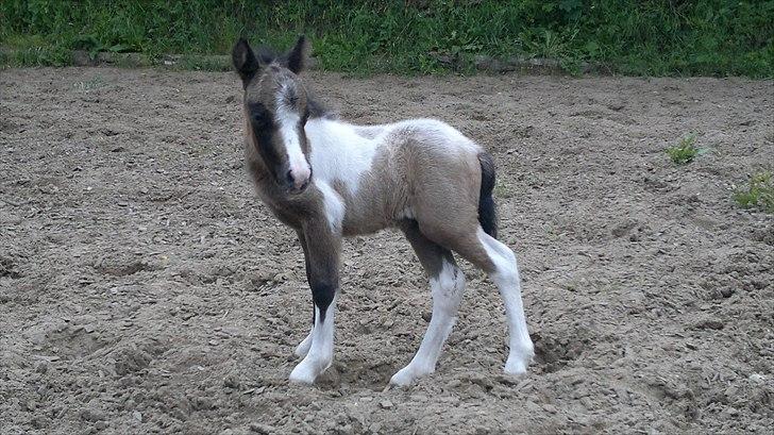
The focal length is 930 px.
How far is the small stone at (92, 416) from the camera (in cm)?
406.2
